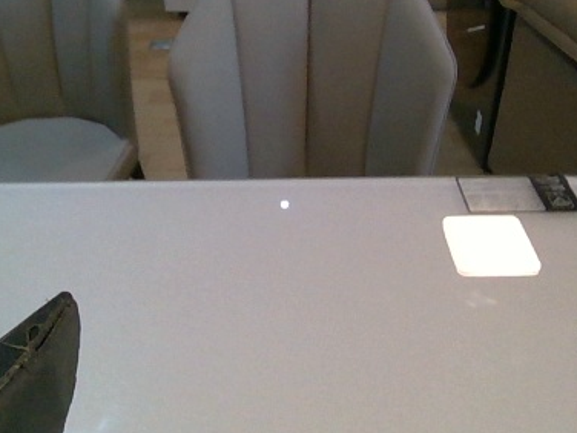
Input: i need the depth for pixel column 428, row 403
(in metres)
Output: I'd say 0.519 m.
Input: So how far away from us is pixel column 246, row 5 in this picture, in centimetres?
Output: Depth: 100.6 cm.
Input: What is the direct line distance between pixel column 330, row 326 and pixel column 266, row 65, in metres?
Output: Estimated: 0.584 m.
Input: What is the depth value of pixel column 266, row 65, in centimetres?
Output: It's roughly 104.2 cm from the lens.
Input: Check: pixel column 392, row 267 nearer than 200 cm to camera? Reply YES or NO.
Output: YES.
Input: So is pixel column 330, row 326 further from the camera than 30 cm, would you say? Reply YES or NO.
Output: YES.
